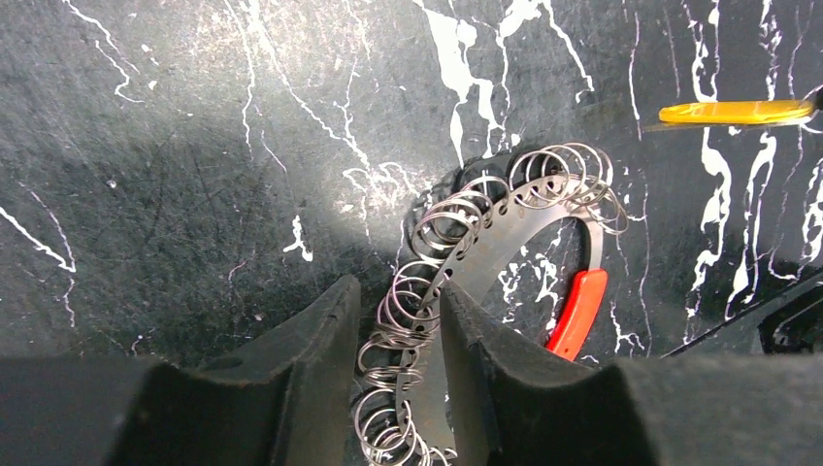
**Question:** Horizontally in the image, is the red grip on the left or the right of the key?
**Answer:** left

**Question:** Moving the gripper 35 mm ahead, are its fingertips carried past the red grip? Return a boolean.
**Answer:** true

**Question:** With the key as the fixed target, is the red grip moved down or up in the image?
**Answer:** up

